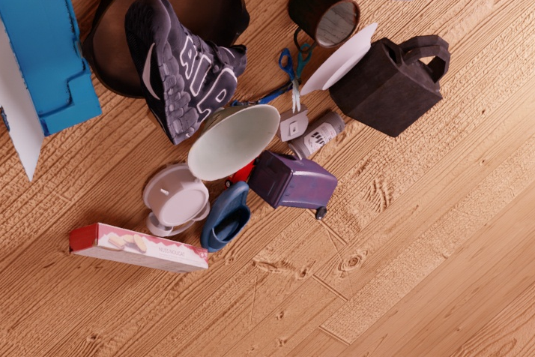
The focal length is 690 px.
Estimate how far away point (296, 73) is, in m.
1.157
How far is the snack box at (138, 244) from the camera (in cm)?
119.3
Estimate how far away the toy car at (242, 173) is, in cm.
124.4
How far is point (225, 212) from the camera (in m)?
1.234
